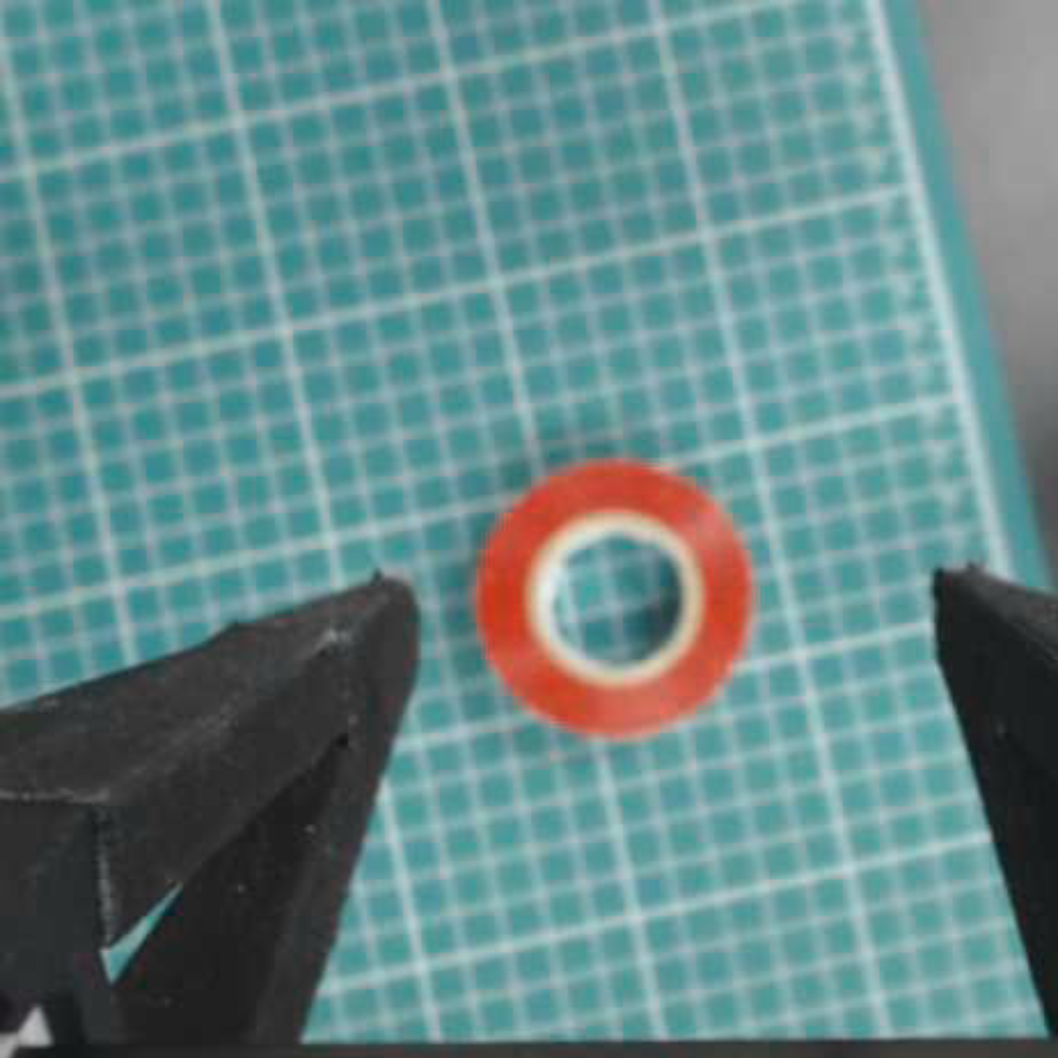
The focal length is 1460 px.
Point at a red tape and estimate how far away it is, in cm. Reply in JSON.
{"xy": [591, 502], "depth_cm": 33.1}
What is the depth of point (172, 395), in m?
0.352
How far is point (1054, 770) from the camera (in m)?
0.125
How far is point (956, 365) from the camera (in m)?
0.354
